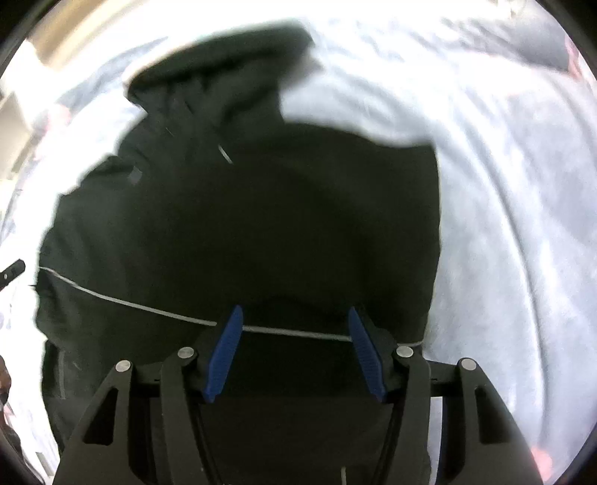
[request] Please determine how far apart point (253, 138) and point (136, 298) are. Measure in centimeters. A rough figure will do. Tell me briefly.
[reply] Somewhere around 21 cm.
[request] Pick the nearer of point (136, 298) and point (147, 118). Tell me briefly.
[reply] Point (136, 298) sits closer.
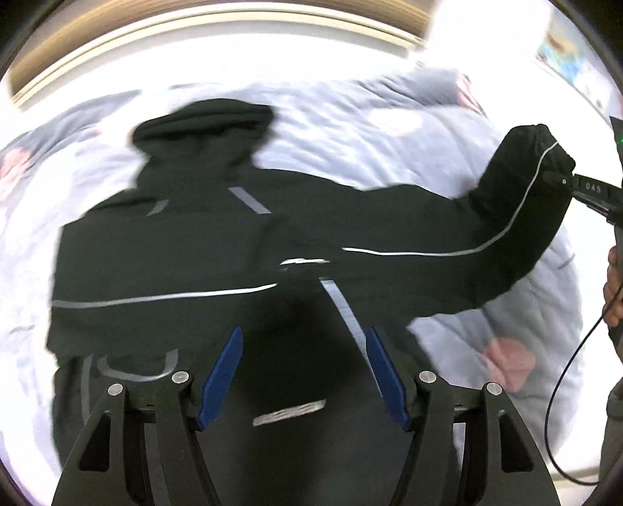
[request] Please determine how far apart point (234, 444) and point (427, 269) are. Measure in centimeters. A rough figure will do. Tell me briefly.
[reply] Somewhere around 37 cm.
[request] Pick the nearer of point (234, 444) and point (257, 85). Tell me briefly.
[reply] Point (234, 444) sits closer.
